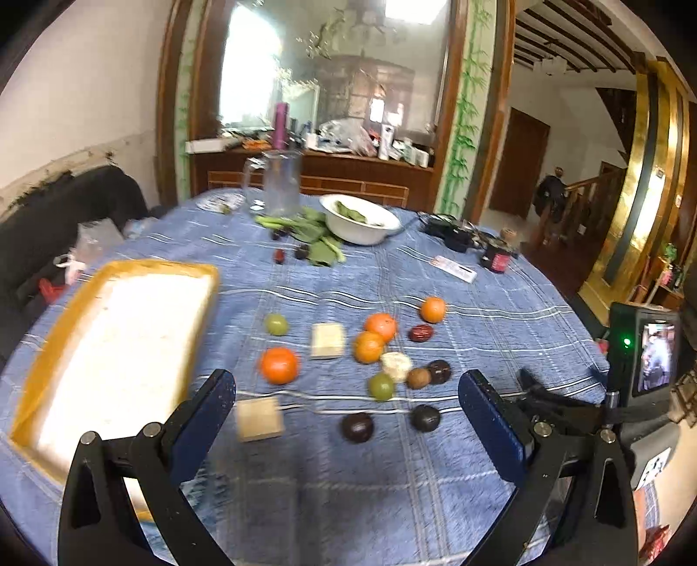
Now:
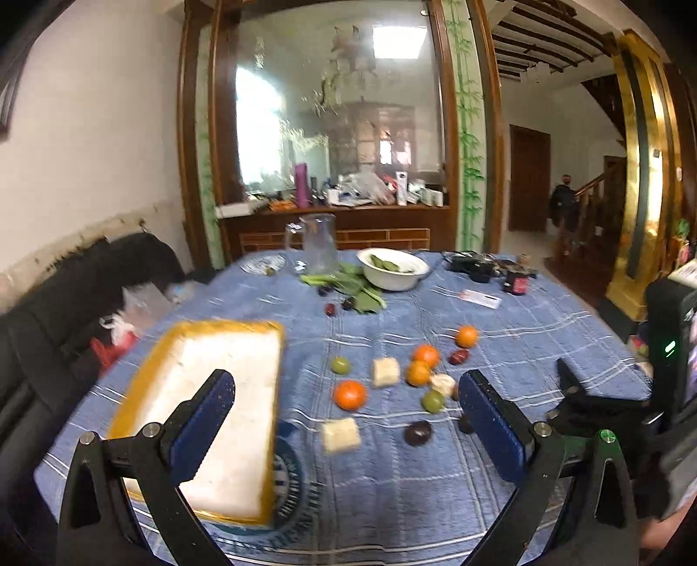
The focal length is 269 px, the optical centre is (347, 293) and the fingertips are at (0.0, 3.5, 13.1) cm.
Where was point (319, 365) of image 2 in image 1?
[251, 322]
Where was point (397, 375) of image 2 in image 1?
[342, 346]
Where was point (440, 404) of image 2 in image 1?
[390, 390]
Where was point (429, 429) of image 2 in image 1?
[371, 423]
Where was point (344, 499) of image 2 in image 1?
[257, 502]
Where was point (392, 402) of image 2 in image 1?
[331, 380]
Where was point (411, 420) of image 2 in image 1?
[352, 407]
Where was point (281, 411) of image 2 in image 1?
[196, 377]
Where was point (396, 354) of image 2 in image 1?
[346, 318]
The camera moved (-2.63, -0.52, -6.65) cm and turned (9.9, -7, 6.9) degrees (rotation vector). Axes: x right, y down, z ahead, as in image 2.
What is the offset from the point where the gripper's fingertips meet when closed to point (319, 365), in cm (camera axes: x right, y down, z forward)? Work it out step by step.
Same point in image 1: (251, 322)
Lens distortion: too large to triangulate
Depth ≈ 35.3 cm
Right of the camera ≈ -3.7 cm
Down from the camera ≈ 9.8 cm
Offset = (right, down, depth) - fingertips = (-3.7, 9.8, 35.3) - (0.0, 3.5, 13.1) = (-3.7, 6.3, 22.2) cm
Would the fingertips close on that exact spot? no
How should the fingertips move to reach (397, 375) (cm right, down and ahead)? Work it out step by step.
Same point in image 1: (342, 346)
Lens distortion: too large to triangulate
Depth ≈ 30.4 cm
Right of the camera ≈ 6.0 cm
Down from the camera ≈ 9.7 cm
Offset = (right, down, depth) - fingertips = (6.0, 9.7, 30.4) - (0.0, 3.5, 13.1) = (6.0, 6.2, 17.3) cm
Would the fingertips close on that exact spot? no
